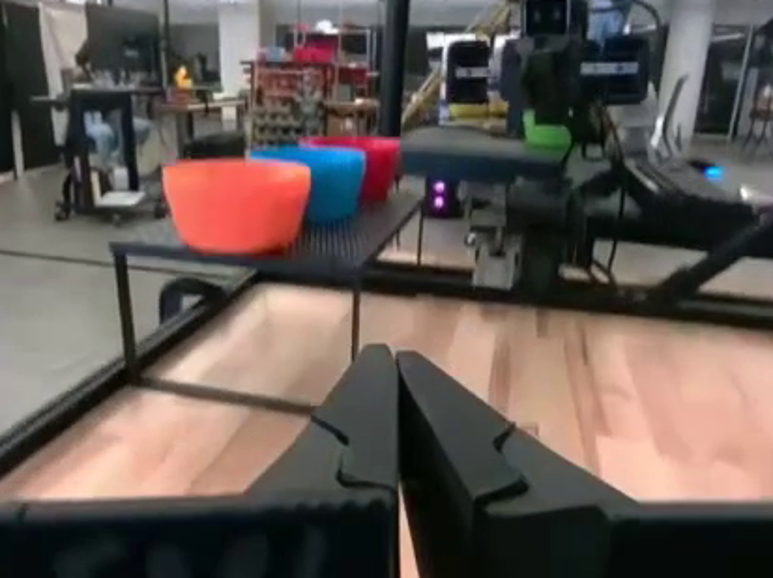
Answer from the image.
(1) At a 5.6 centimeters opening, is the orange bowl located at (234, 197) too wide for the gripper fingers?
1. Yes
2. No
Solution: 1
(2) Should the orange bowl located at (234, 197) be moved right or left so that it lands in the horizontal middle of the photo?
1. left
2. right
Solution: 2
